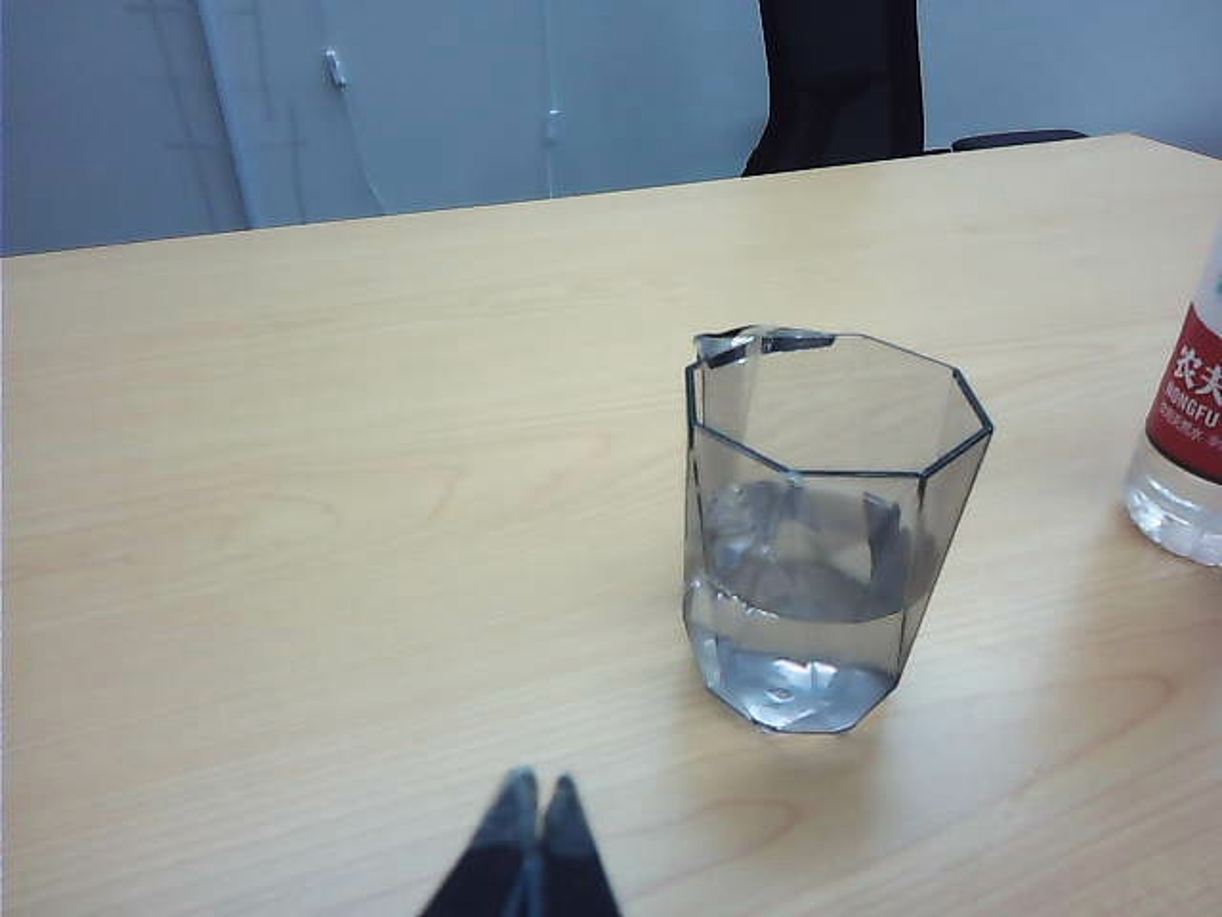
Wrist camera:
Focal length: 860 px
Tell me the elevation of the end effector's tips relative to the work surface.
0.132 m
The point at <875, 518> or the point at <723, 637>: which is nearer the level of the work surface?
The point at <723, 637>
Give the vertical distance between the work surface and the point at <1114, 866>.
0.000 m
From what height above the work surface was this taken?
0.216 m
